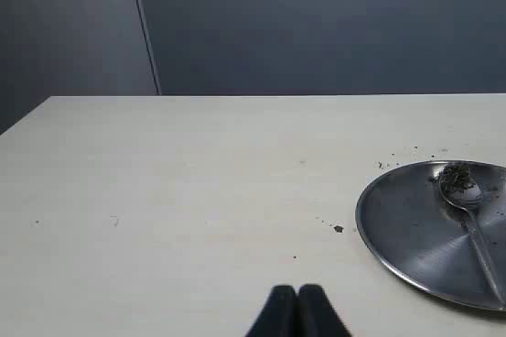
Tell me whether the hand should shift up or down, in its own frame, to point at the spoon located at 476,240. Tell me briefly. You'd move down.
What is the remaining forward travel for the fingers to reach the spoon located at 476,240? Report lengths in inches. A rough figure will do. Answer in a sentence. Counting only the direction the gripper points, the spoon located at 476,240 is ahead of the jaw tips by 10 in.
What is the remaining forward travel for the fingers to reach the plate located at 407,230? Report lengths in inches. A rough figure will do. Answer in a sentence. Counting only the direction the gripper points, the plate located at 407,230 is ahead of the jaw tips by 10 in.
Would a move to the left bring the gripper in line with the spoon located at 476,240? no
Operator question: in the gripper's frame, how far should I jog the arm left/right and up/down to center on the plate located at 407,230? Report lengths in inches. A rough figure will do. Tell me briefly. Move the gripper 4 in right and 4 in down.
